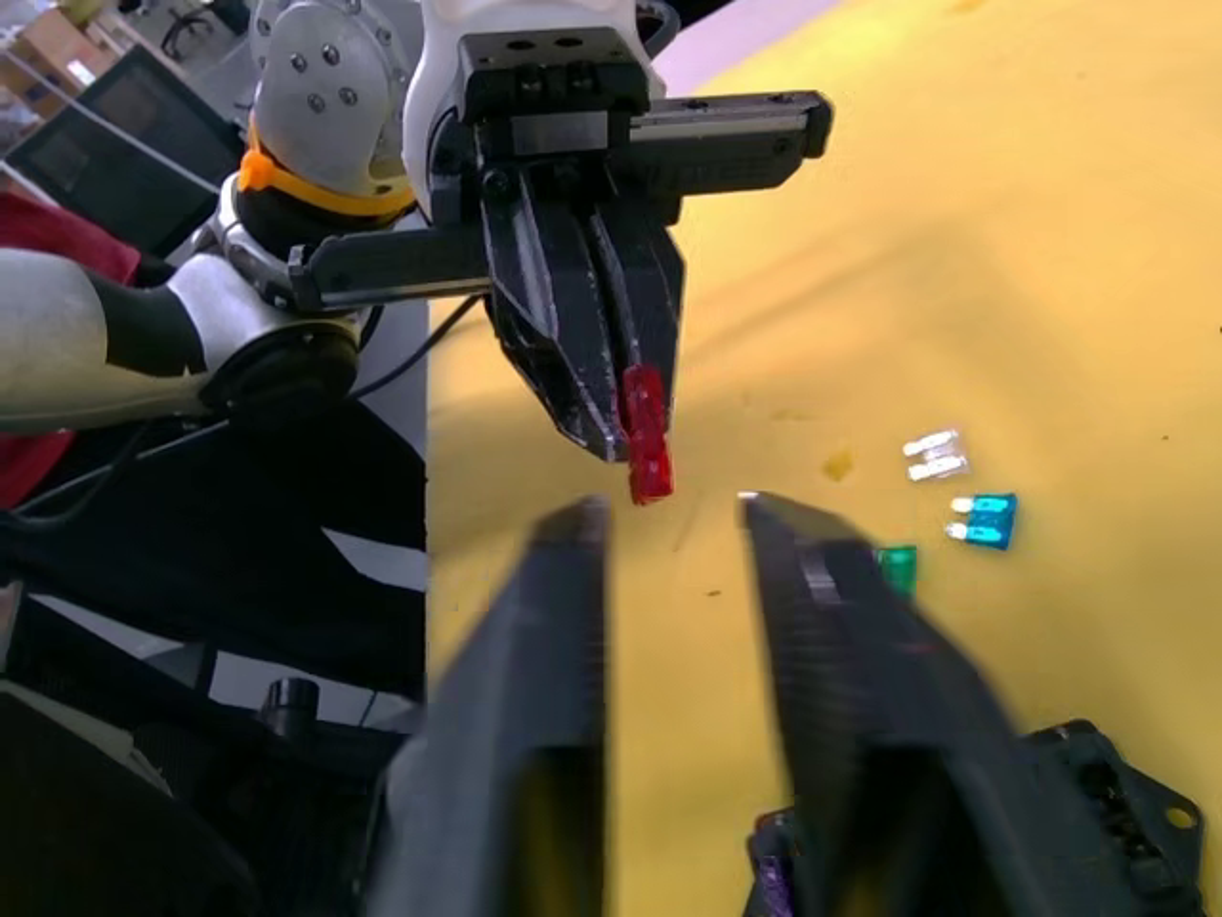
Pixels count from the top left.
In a Ken Burns effect going from the pale grey fuse at (x=936, y=457) to the red fuse at (x=648, y=432), does the view drift right or left?
left

In 'the teal fuse at (x=988, y=522) is ___ the camera than the red fuse at (x=648, y=432)', which phrase, closer to or farther from, would make the sentence wrong?
closer to

If the red fuse at (x=648, y=432) started tipping sideways toward the teal fuse at (x=988, y=522), which side of the red fuse at (x=648, y=432), right or left as the camera sees it, would need a brace?
right

Panning which way, left or right, would bring the teal fuse at (x=988, y=522) through the centre of the view before it exits?
right

Which side edge, left or right, would the pale grey fuse at (x=936, y=457) leave the frame through if it took the shortest horizontal path out?
right

